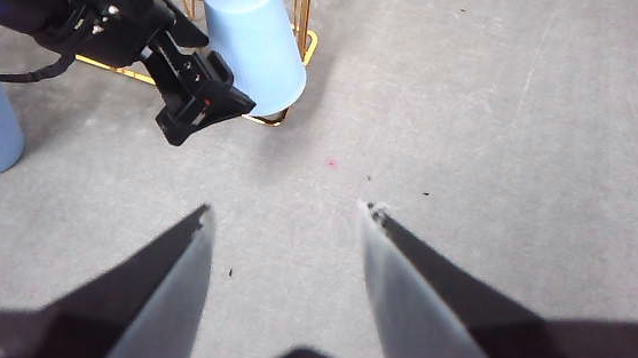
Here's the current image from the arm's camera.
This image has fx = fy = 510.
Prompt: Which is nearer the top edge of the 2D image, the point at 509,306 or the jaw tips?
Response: The jaw tips.

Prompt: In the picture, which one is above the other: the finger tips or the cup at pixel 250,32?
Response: The cup at pixel 250,32.

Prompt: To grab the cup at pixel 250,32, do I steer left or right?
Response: Left.

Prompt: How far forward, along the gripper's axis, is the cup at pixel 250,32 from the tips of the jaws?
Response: 25.7 centimetres.

